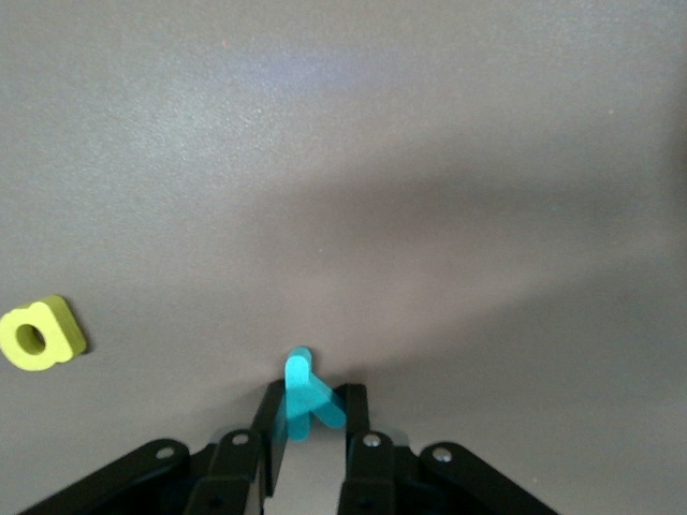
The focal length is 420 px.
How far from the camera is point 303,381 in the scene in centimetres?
14.7

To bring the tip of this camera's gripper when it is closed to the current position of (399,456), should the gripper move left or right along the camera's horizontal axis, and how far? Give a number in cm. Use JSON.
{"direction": "right", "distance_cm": 2.6}

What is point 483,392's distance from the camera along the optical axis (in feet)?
0.508

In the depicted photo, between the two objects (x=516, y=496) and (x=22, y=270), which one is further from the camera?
(x=22, y=270)

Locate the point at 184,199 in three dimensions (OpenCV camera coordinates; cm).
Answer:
(-5.6, -2.1, 14.3)

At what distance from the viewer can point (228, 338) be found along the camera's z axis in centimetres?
15.4

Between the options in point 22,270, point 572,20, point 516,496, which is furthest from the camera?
point 22,270

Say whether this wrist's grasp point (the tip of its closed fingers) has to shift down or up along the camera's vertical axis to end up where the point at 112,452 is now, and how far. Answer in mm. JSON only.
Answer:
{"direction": "down", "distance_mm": 18}

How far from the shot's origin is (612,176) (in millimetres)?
136

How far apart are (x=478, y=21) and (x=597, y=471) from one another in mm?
170

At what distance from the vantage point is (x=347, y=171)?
139 mm

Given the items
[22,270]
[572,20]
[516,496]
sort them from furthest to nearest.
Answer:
[22,270] → [572,20] → [516,496]

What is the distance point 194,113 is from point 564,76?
0.120 m

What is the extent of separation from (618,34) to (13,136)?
0.659 ft

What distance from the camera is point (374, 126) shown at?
13.6cm

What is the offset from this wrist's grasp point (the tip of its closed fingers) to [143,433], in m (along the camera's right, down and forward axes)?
(-0.070, 0.010, 0.000)

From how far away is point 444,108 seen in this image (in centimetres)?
13.4

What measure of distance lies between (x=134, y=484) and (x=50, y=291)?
0.090 metres

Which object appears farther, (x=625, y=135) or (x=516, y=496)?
(x=625, y=135)

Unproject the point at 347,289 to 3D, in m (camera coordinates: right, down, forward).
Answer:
(0.000, 0.011, 0.148)

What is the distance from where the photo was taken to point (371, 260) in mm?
146

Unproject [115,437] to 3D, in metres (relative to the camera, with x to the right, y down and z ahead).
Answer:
(-0.093, 0.071, 0.165)

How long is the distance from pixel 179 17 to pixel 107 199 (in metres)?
0.065

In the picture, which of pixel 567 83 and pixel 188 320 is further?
pixel 188 320

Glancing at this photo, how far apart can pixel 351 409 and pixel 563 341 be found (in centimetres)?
8.0

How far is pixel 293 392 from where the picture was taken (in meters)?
0.147

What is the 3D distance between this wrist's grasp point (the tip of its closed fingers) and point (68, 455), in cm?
10.5
